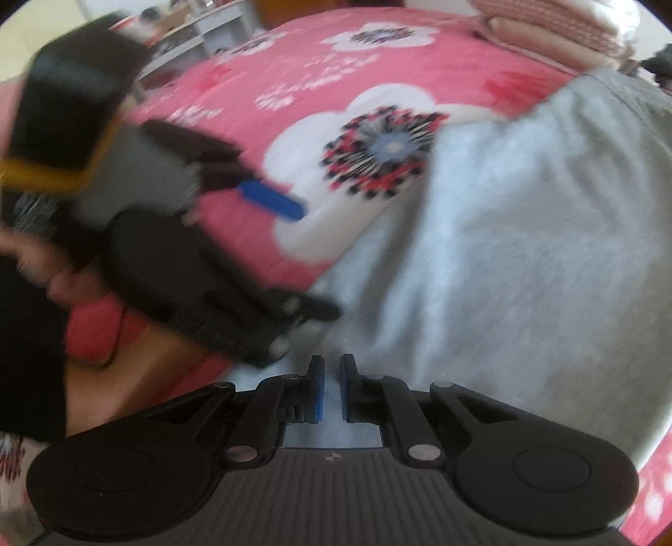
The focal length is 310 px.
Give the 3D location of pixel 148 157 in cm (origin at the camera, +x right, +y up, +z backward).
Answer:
(-9.2, 6.5, -12.7)

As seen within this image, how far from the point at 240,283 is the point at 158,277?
0.041m

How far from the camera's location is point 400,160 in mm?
247

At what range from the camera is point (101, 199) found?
0.095m

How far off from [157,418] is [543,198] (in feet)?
0.786

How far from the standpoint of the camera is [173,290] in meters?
0.106

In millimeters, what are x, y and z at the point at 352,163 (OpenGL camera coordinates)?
(16, 110, -259)

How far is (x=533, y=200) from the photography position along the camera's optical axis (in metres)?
0.176

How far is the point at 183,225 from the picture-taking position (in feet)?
0.423

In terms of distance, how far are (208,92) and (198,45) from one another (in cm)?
145.1

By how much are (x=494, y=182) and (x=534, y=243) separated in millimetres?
57

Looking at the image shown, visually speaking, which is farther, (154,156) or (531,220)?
(531,220)

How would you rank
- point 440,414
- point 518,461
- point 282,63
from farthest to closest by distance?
point 282,63 > point 440,414 > point 518,461

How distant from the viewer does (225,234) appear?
0.824 feet

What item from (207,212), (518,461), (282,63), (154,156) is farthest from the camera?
(282,63)

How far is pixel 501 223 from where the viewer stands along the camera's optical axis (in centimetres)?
17.4

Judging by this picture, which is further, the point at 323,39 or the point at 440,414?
the point at 323,39

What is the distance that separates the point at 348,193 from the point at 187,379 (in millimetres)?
183

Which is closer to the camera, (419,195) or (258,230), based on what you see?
(419,195)

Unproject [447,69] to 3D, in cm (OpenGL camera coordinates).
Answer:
(15.3, 29.8, -33.0)

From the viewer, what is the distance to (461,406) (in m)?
0.076

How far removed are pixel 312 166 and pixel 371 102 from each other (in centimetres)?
12.1

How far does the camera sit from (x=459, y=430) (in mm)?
67
